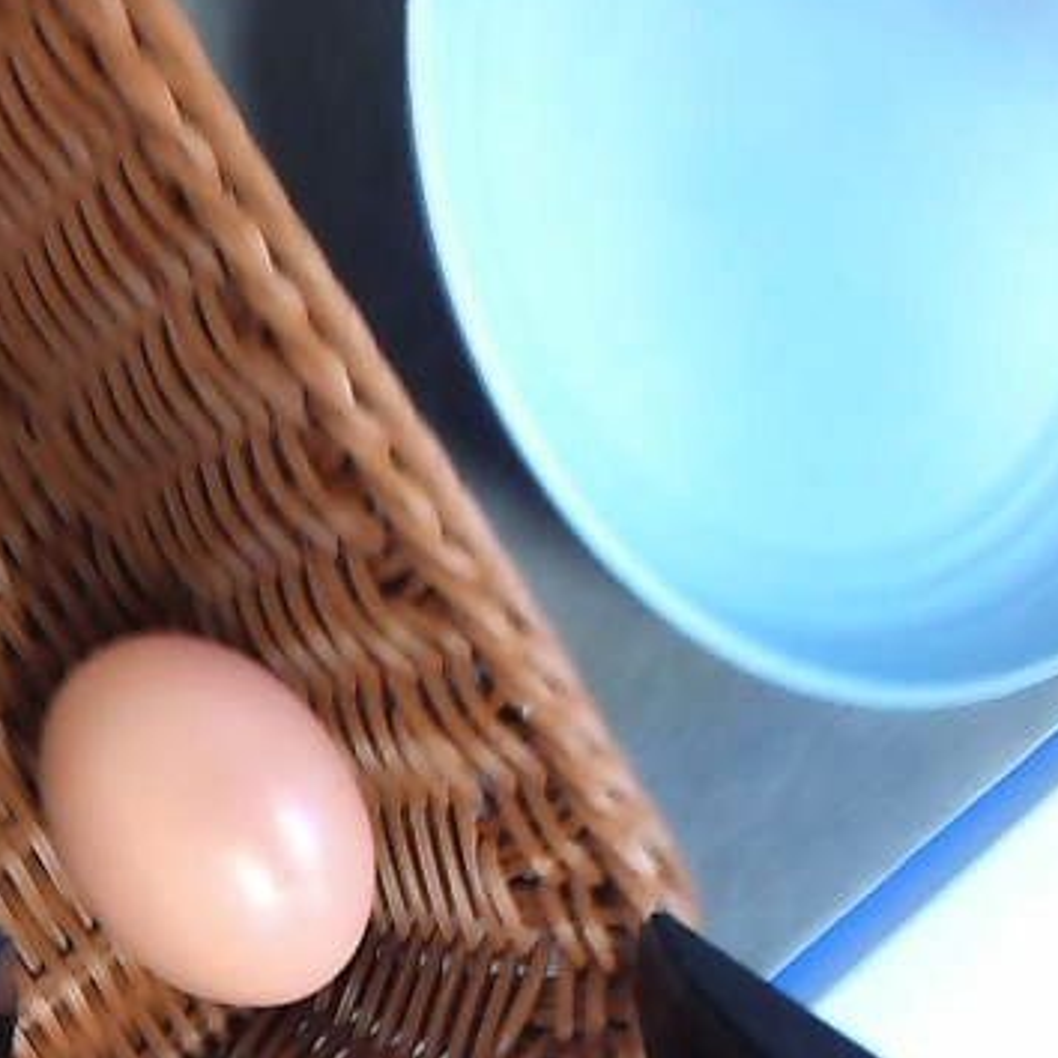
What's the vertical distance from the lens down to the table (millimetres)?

234 millimetres.

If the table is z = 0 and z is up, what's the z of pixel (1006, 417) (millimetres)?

0 millimetres.

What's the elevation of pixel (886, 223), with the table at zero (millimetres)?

0 millimetres.

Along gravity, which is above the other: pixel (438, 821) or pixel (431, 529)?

Pixel (431, 529).

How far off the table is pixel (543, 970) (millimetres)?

47 millimetres.

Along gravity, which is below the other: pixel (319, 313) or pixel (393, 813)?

Pixel (393, 813).

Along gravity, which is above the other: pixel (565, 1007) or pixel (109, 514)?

Pixel (565, 1007).

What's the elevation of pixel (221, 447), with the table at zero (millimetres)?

40 millimetres.

